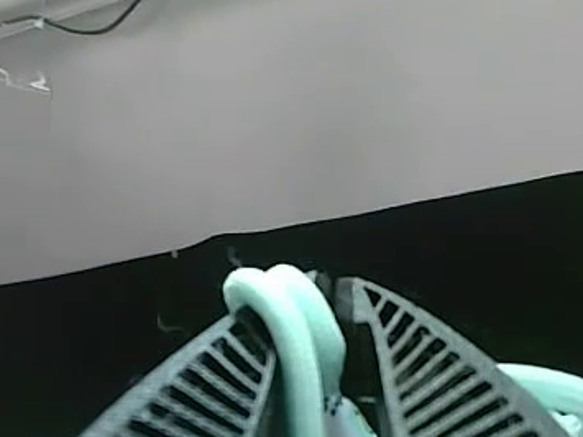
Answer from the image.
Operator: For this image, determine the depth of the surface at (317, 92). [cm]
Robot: 48.8
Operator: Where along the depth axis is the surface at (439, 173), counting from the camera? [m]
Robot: 0.530
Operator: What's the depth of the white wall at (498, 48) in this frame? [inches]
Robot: 17.3
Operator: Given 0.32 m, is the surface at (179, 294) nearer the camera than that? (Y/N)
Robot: N
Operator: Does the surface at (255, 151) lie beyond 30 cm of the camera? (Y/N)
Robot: Y
